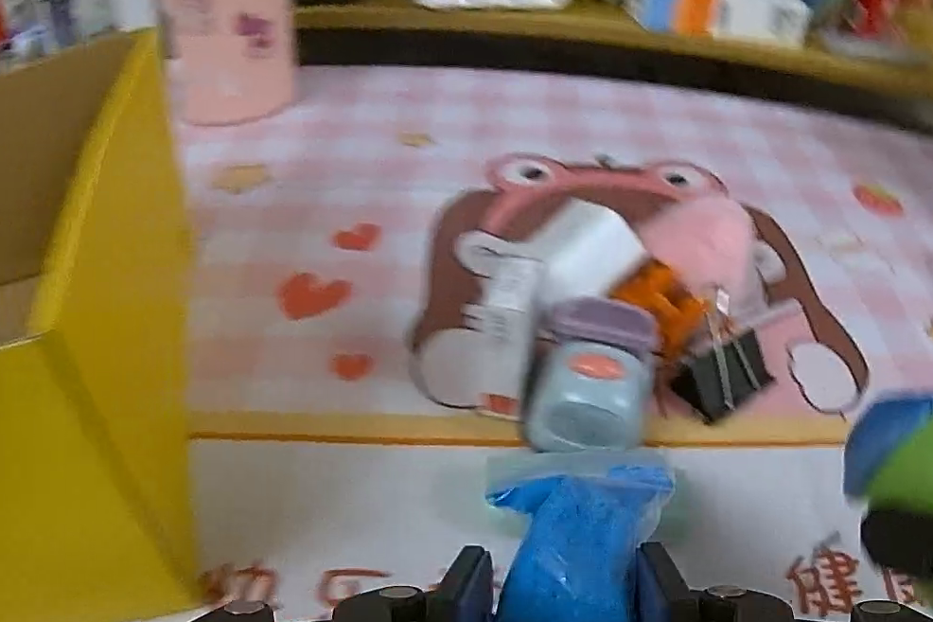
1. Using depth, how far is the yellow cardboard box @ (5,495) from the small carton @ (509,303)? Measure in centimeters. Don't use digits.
sixteen centimetres
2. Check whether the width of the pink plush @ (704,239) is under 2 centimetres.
no
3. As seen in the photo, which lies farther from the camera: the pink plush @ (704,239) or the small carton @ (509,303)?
the pink plush
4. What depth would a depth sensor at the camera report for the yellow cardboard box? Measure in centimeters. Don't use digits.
thirteen centimetres
